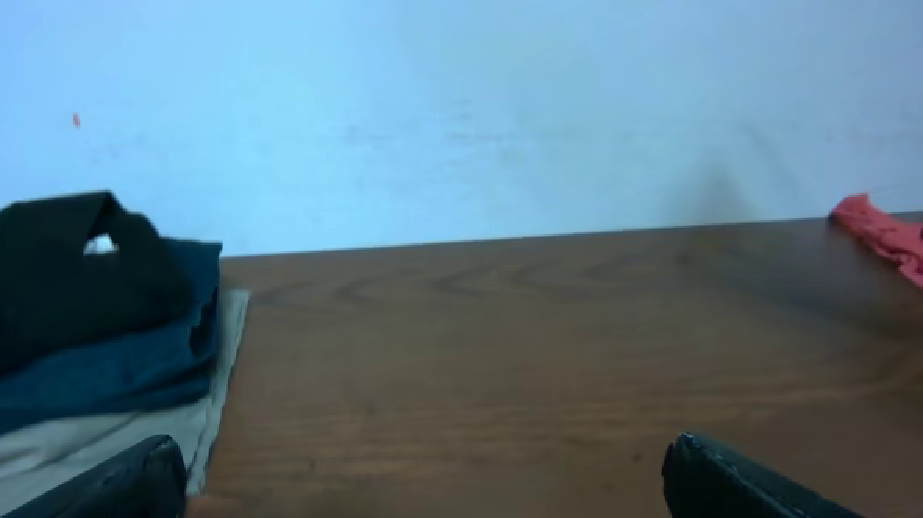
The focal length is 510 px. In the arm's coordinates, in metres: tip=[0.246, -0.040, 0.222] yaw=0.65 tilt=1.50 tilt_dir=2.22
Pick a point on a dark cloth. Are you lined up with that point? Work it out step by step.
Dark cloth: at (25, 298)
Where the gripper would land if lowered straight down: below the picture
Error right in the picture ≈ -0.275 m
Error up in the picture ≈ 0.232 m
Picture right, in the arm's axes = (cos(yaw), sin(yaw)) = (cos(0.65), sin(0.65)) = (0.796, 0.605)
Picture up, in the arm's axes = (-sin(yaw), cos(yaw)) = (-0.605, 0.796)
Move = error right × picture right + error up × picture up = -0.275 × (0.796, 0.605) + 0.232 × (-0.605, 0.796) = (-0.359, 0.018) m
New position = tip + move = (0.246, -0.040) + (-0.359, 0.018) = (-0.113, -0.022) m
Length of the move = √((-0.359)² + 0.018²) = 0.359 m
Lined up (within 0.02 m)? 0.359 ≥ 0.02, so no
